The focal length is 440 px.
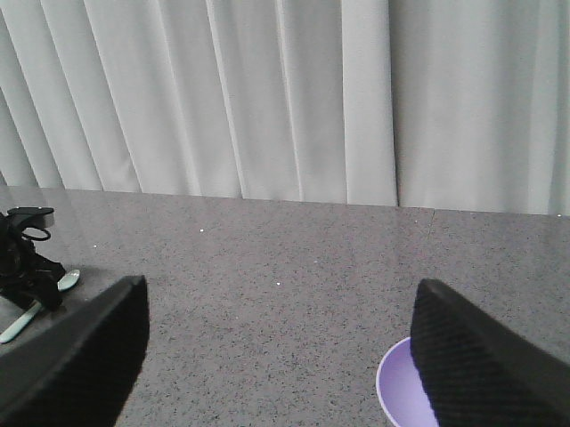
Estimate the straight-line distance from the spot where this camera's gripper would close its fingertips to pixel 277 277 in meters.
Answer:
0.543

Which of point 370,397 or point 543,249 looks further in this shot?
point 543,249

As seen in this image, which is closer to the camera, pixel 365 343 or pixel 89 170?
pixel 365 343

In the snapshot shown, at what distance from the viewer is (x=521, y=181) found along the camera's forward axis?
715mm

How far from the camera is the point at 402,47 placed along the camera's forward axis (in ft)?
2.320

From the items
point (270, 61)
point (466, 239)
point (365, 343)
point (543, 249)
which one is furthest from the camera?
point (270, 61)

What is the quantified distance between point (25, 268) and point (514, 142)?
29.19 inches

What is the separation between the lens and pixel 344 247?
706 millimetres

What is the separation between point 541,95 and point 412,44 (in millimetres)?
204

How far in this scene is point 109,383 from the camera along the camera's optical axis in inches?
3.91

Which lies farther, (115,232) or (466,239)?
(115,232)

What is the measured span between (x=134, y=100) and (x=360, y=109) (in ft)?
1.582

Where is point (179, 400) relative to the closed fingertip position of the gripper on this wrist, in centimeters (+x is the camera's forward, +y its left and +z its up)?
(36.0, 11.1, -18.6)

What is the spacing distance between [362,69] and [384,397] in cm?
50.8

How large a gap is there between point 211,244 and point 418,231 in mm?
350

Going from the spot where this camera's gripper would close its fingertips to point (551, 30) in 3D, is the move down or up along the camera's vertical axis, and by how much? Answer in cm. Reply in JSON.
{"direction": "up", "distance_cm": 26.6}

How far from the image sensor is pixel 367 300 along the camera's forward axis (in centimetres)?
58.2

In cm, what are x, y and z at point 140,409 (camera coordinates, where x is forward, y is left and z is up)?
(47.7, 15.2, -22.3)

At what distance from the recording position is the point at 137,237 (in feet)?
2.774

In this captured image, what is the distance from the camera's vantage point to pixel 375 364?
484 millimetres

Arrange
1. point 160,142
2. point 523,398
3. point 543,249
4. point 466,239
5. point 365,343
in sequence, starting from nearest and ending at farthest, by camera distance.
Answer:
1. point 523,398
2. point 365,343
3. point 543,249
4. point 466,239
5. point 160,142

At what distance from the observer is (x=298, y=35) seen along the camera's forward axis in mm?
733

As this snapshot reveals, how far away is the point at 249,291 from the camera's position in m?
0.637

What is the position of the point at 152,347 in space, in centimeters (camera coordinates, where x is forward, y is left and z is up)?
(56.3, 16.4, -18.5)

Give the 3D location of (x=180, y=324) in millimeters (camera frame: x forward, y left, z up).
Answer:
(594, 137, -165)

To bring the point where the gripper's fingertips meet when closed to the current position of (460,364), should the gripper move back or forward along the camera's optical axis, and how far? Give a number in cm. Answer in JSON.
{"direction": "back", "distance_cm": 2.3}

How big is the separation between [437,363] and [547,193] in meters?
0.712
